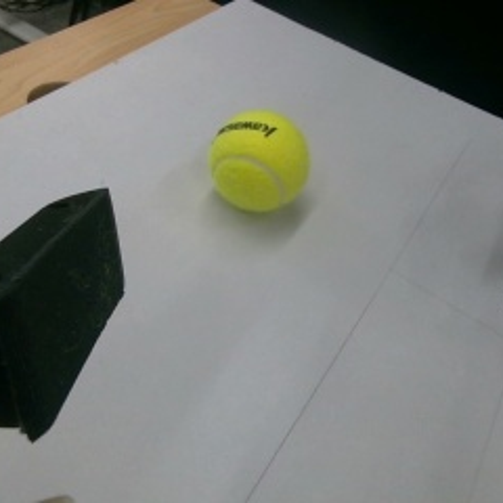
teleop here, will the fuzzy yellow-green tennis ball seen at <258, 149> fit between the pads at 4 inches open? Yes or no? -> Yes.
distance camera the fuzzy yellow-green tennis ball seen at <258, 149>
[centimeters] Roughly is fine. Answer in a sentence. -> The fuzzy yellow-green tennis ball seen at <258, 149> lies at roughly 27 centimeters from the camera.
